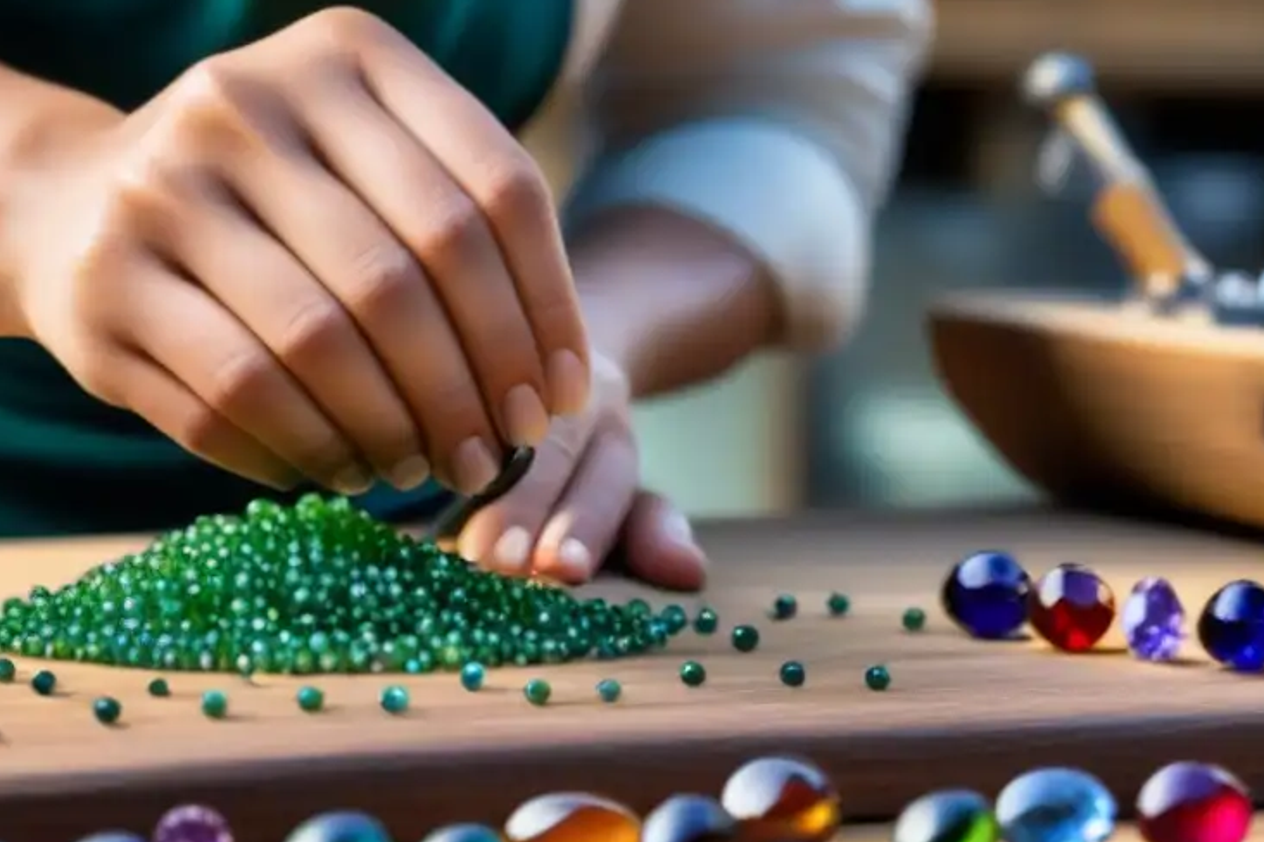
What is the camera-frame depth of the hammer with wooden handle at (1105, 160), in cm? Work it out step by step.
Opposite edges: (1033, 59), (1175, 295)
Physical size across the view ≈ 11.8 cm
Apparent size = √((1175 − 1033)² + (295 − 59)²) = 275 px
Focal length ≈ 2210 px
Distance = focal length × physical size / apparent size = 2210 × 11.8 / 275 = 94.8 cm
